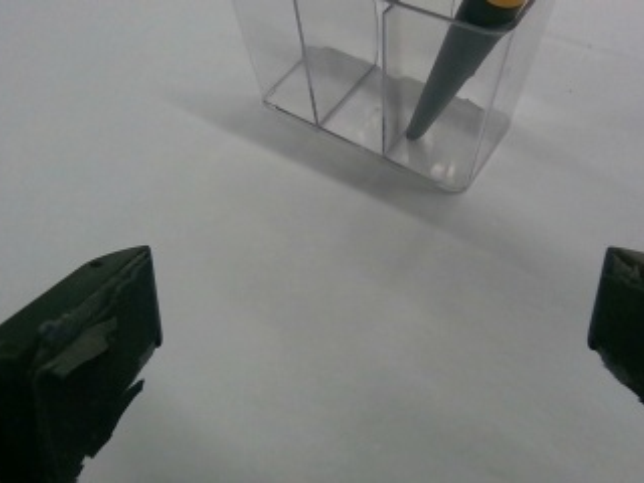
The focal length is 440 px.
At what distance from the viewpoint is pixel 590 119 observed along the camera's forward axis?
21.9 centimetres

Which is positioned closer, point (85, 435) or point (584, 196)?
point (85, 435)

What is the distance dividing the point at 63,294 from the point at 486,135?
167 millimetres

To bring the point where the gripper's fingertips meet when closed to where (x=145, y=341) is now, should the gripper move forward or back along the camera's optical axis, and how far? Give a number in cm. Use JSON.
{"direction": "back", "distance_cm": 3.0}

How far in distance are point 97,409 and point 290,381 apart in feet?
0.369

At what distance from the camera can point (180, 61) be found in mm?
280

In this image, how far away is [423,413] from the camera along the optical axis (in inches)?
6.41

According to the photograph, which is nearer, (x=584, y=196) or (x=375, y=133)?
(x=584, y=196)

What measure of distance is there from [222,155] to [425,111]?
114 mm

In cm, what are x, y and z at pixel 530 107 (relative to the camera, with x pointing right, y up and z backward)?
(11.0, 7.1, -22.8)

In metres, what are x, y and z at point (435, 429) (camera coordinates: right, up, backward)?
(0.042, -0.069, -0.160)

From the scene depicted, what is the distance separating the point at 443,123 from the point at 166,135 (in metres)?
0.156

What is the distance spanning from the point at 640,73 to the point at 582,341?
16.0cm

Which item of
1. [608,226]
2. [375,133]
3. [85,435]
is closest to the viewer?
[85,435]

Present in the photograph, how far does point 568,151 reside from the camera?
212 mm

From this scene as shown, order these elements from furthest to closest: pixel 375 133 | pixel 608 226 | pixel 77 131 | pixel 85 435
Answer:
pixel 77 131
pixel 375 133
pixel 608 226
pixel 85 435

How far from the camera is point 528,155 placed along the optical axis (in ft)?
0.700

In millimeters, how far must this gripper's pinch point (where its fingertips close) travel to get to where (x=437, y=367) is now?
80

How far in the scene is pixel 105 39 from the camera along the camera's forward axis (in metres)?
0.301

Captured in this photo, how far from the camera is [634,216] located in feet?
0.627

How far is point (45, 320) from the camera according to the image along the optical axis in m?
0.063

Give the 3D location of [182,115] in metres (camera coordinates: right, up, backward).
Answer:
(-0.081, 0.073, -0.256)

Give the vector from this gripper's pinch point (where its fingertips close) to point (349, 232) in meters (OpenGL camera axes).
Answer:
(0.002, 0.011, -0.092)

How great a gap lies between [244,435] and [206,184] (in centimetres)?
12.5

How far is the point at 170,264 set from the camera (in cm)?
20.8

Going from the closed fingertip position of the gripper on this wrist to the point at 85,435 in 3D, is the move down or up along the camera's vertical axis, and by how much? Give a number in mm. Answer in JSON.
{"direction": "down", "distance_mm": 23}

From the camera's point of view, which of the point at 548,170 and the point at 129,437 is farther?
the point at 548,170
